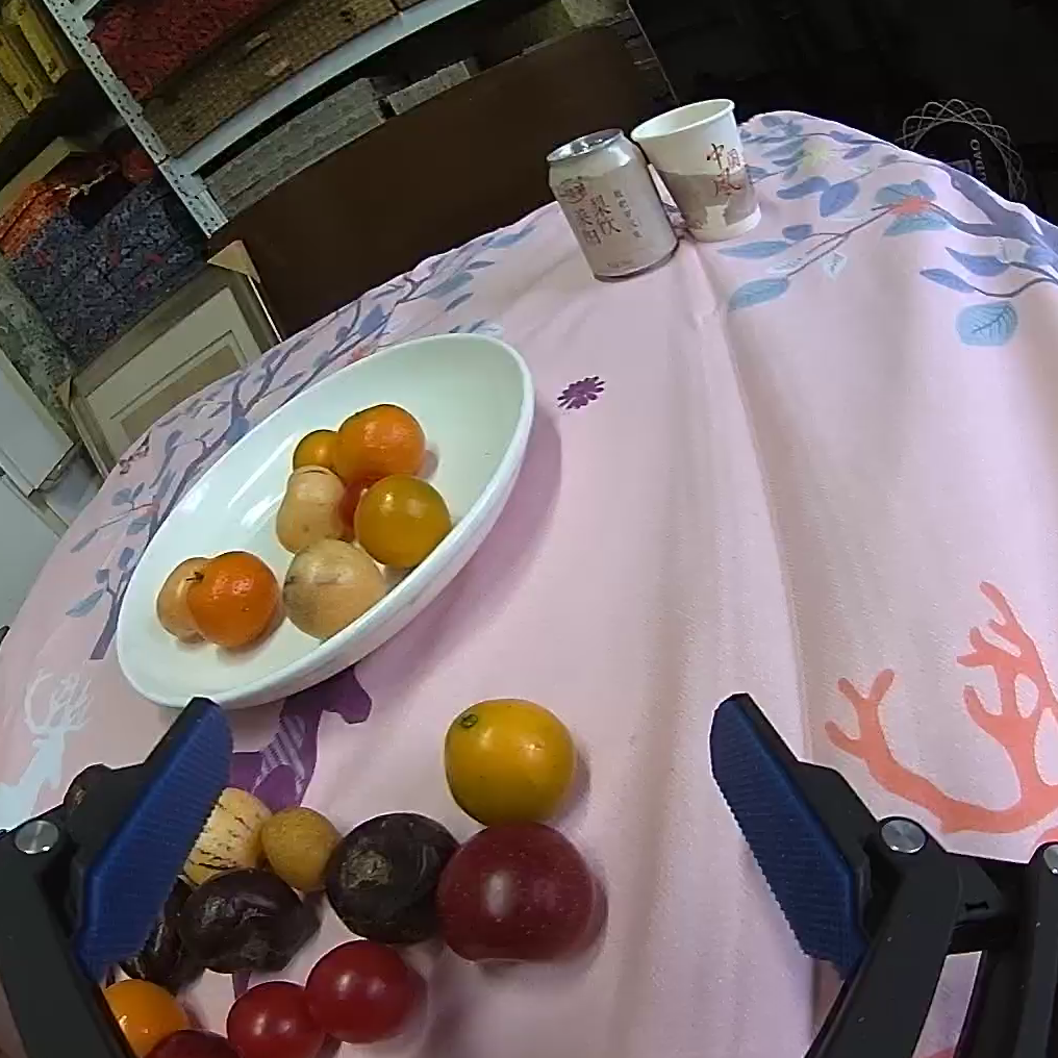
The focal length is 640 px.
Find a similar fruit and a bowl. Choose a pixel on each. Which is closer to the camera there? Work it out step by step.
Similar fruit: at (507, 750), depth ≈ 16.0 cm
Bowl: at (467, 387), depth ≈ 33.9 cm
Compare the depths: 16.0 < 33.9
Closer to the camera: similar fruit
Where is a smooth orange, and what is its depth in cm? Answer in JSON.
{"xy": [235, 595], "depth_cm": 27.3}
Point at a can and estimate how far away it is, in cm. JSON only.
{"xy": [600, 176], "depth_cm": 34.6}
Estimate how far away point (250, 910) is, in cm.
16.0
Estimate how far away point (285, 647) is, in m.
0.275
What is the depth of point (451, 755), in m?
0.167
